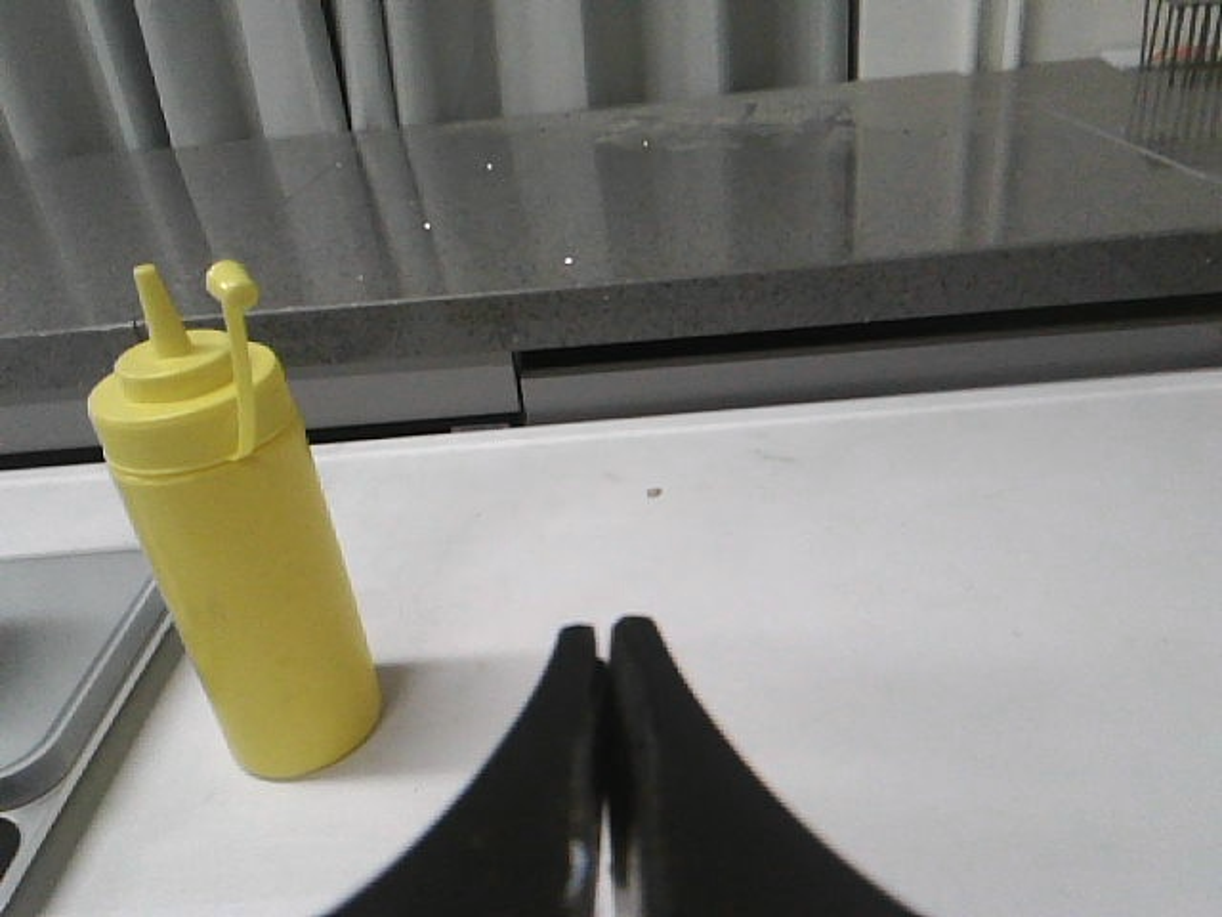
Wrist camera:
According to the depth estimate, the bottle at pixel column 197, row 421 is 296 mm from the camera.
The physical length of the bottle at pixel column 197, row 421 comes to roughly 199 mm.
